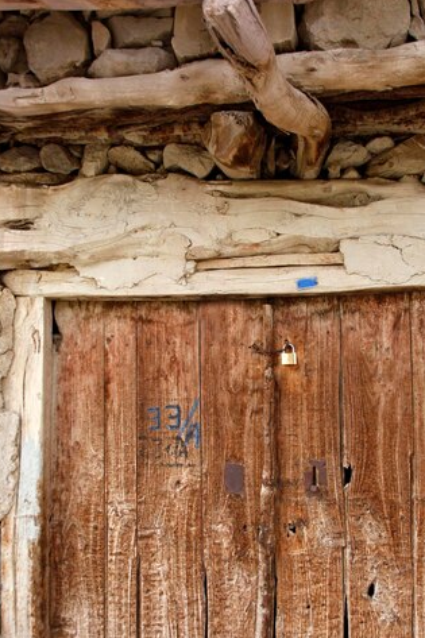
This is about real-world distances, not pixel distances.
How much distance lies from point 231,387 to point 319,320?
1.31 feet

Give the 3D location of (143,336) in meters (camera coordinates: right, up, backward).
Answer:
(-0.25, -0.07, -2.11)

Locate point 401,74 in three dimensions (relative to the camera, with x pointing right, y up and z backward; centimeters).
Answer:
(55, 70, -168)

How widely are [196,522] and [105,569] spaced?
0.37m

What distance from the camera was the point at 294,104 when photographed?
5.23 feet

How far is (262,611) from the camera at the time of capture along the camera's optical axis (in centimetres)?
196

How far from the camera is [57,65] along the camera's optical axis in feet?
6.14

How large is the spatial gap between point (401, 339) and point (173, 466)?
0.94 m

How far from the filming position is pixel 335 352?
2026 millimetres

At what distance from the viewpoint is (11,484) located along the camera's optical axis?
6.49ft

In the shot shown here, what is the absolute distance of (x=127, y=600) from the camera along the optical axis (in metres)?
2.02

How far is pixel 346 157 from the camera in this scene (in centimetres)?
193

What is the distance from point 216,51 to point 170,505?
1506 mm

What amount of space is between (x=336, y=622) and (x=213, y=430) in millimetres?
802

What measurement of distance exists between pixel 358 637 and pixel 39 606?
1.12 metres

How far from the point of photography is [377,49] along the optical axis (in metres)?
1.71

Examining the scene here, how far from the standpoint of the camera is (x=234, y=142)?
173 centimetres

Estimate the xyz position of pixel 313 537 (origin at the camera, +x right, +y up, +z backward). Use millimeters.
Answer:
(360, -777, -1977)
